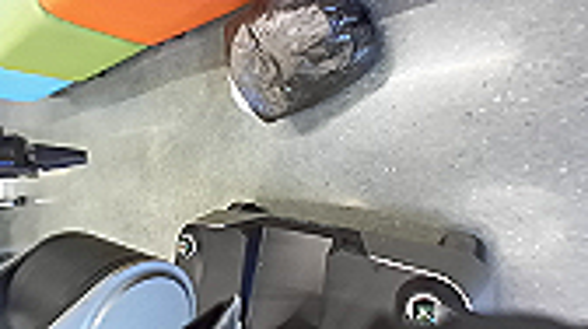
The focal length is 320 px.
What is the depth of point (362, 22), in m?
0.670
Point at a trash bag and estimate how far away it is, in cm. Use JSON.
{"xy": [306, 43], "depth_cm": 68.3}
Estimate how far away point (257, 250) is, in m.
0.688
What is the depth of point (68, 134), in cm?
182.1
